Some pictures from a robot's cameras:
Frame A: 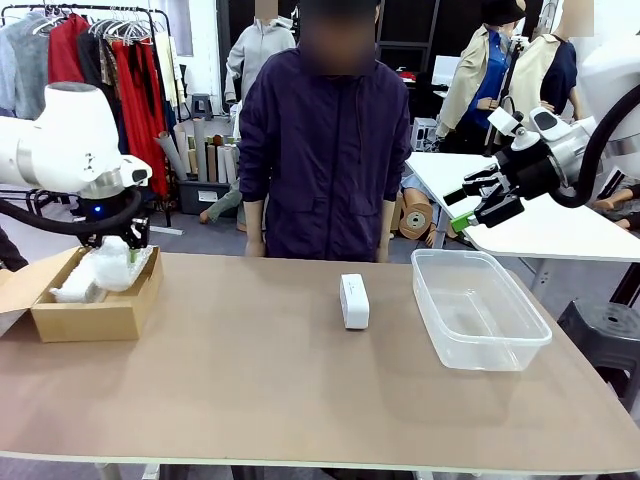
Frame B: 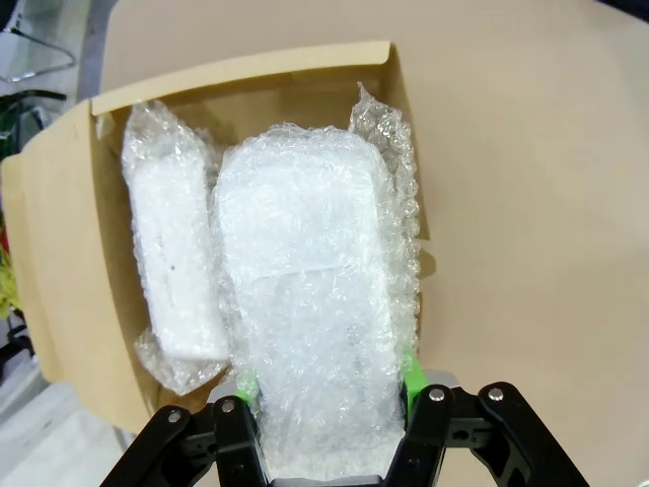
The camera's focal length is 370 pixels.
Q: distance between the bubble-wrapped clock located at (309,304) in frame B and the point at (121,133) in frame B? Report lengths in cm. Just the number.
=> 17.8
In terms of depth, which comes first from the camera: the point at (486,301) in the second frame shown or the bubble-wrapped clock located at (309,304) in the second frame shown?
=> bubble-wrapped clock located at (309,304) in the second frame shown
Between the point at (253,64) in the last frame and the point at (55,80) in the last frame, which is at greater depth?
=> point at (55,80) in the last frame
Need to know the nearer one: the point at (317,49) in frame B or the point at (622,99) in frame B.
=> point at (317,49) in frame B
